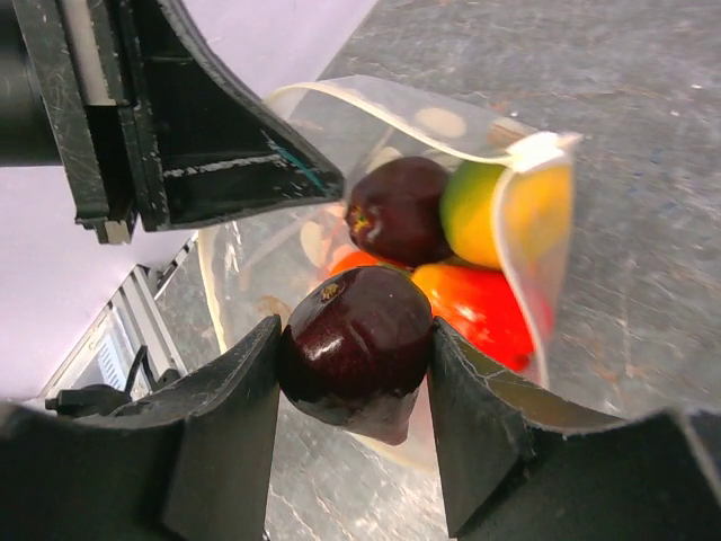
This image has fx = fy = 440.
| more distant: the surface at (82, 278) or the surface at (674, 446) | the surface at (82, 278) |
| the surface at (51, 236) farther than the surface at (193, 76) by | 16in |
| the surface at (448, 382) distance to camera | 4in |
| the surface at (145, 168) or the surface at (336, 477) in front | the surface at (145, 168) |
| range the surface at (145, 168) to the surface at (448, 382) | 5in |
